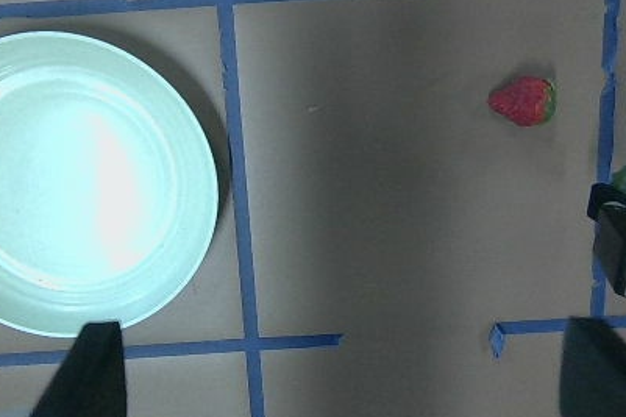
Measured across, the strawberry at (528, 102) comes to 3.8 cm.
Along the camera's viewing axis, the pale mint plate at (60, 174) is 46.9 cm out.
